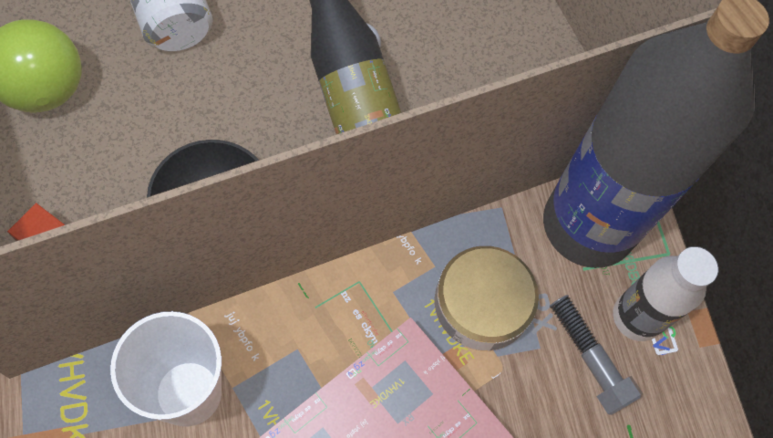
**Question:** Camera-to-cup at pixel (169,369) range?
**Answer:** Roughly 27.3in.

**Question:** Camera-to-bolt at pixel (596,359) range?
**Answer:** Roughly 27.6in.

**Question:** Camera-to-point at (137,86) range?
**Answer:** Roughly 31.4in.

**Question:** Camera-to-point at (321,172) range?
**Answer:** Roughly 22.7in.

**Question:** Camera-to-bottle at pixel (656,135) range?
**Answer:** Roughly 21.6in.

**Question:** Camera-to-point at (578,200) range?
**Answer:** Roughly 26.7in.

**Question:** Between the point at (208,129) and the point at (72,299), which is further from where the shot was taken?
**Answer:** I think the point at (208,129).

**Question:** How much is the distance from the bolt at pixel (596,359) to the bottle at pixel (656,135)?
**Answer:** It's about 9.0in.

